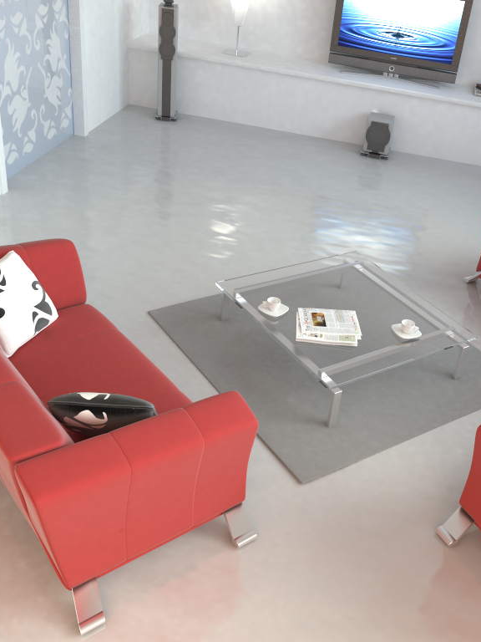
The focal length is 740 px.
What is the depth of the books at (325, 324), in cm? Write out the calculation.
Opposite edges: (296, 325), (360, 329)
True size ≈ 36.5 cm
Size in pixels = √((360 - 296)² + (329 - 325)²) = 64 px
Depth = focal length · true size / size in pixels = 740 · 36.5 / 64 = 422.0 cm
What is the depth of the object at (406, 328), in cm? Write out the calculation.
Opposite edges: (397, 335), (417, 326)
True size ≈ 12.7 cm
Size in pixels = √((417 - 397)² + (335 - 326)²) = 22 px
Depth = focal length · true size / size in pixels = 740 · 12.7 / 22 = 427.2 cm
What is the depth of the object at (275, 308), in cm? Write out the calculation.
Opposite edges: (262, 301), (279, 317)
True size ≈ 13.2 cm
Size in pixels = √((279 - 262)² + (317 - 301)²) = 23 px
Depth = focal length · true size / size in pixels = 740 · 13.2 / 23 = 424.7 cm
